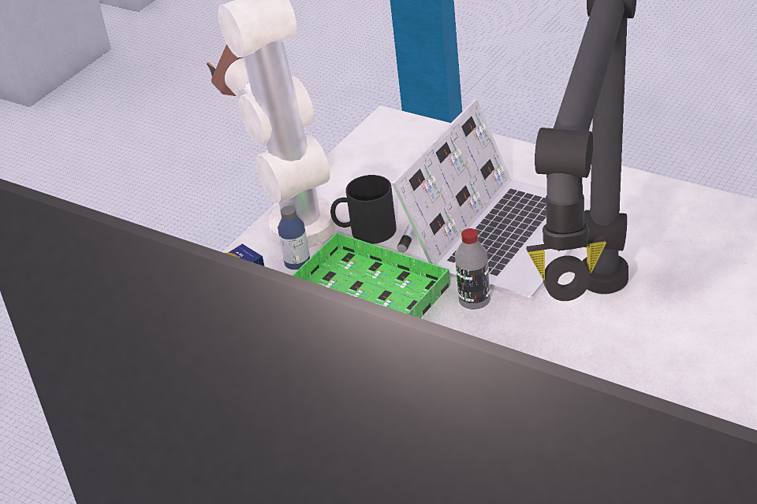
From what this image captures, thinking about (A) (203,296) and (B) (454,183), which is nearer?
(A) (203,296)

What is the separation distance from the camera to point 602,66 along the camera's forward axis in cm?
211.9

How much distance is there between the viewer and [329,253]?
268.6cm

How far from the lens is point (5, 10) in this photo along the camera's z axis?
179.97 inches

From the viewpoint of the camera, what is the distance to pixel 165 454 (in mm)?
2267

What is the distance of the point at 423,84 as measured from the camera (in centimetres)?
401.8

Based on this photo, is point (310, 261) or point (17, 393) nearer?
point (310, 261)

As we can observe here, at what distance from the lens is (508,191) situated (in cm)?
278.7

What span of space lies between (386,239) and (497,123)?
1.76m

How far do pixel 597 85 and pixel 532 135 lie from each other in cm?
224.0

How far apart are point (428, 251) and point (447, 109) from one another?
1.48 metres

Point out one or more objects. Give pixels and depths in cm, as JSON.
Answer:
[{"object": "bottle", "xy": [472, 272], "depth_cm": 247.1}, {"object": "laptop", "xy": [478, 200], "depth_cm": 273.1}]

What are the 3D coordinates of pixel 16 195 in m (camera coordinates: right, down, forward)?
(-0.549, -0.086, 2.047)

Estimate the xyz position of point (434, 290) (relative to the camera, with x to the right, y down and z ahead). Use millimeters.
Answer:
(105, 73, 2538)

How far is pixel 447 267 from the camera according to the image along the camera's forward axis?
2.61 metres

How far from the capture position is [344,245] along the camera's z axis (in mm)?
2698

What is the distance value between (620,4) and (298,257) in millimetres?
819

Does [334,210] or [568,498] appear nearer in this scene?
[568,498]
